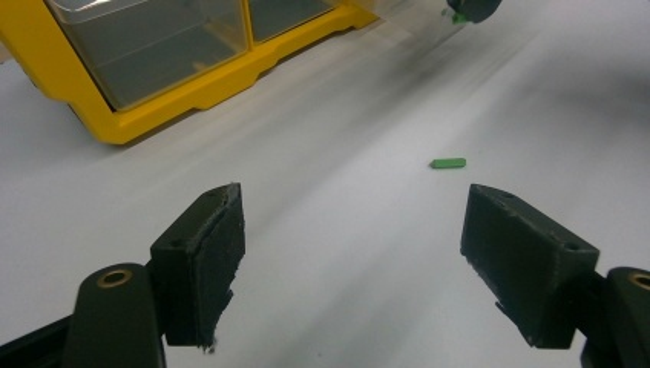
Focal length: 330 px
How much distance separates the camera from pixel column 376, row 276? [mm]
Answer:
196
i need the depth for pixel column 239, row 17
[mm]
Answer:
257
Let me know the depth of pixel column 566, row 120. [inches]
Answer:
11.1
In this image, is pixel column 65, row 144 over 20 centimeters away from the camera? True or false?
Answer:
True.
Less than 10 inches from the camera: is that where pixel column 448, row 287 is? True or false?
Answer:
True.
